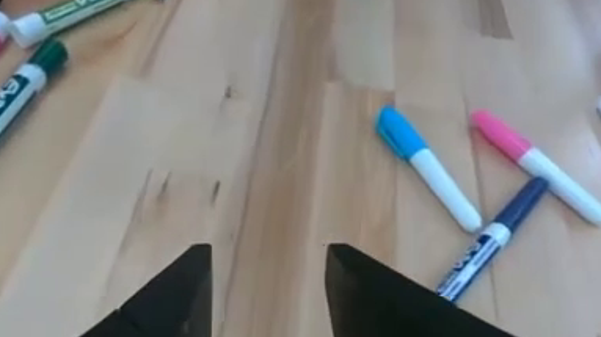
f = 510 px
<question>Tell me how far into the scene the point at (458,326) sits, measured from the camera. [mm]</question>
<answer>73</answer>
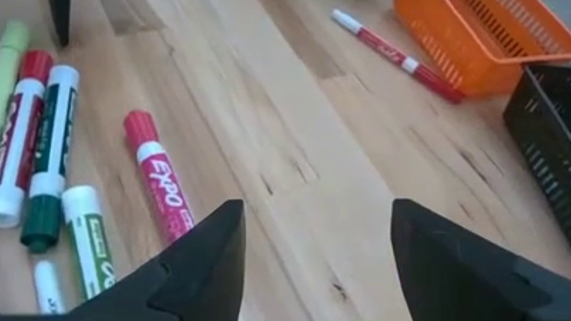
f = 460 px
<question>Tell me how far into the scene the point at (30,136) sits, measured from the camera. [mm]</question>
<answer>254</answer>
